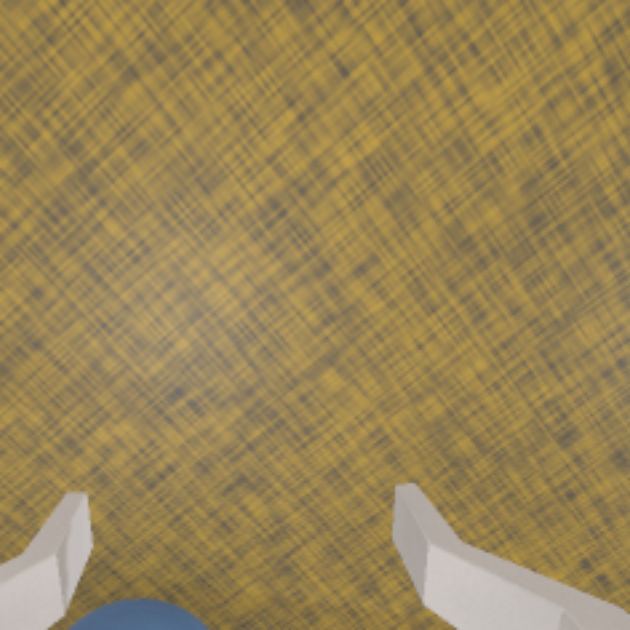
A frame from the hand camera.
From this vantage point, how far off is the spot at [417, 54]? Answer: 6.0 in
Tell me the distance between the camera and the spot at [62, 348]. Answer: 5.9 in
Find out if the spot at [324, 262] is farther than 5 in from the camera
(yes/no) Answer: Yes
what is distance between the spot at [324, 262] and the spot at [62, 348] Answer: 3.2 in
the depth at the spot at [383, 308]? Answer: 6.5 in
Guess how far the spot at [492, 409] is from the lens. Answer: 7.0 in
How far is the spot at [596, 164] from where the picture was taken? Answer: 6.5 in
